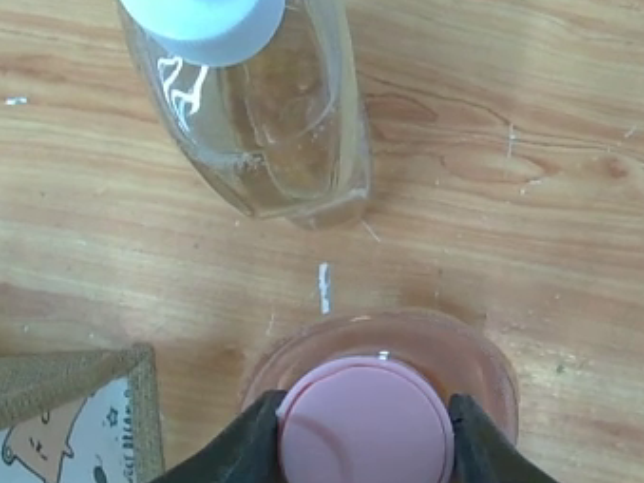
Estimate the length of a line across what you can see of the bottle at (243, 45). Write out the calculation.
True size ≈ 4.7 cm
Edges: (140, 69), (343, 22)
Size in the image = √((343 − 140)² + (69 − 22)²) = 208 px
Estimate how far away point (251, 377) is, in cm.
32.2
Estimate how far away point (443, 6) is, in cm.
31.1
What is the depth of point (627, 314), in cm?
32.1
